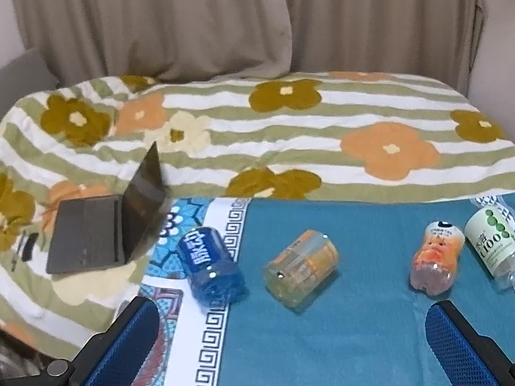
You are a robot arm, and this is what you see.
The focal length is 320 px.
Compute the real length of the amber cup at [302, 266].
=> Looks like 9.4 centimetres.
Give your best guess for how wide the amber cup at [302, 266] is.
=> My estimate is 6.0 centimetres.
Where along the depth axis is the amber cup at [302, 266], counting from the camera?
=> I'd estimate 35.4 centimetres.
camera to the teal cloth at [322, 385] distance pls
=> About 31.0 centimetres.
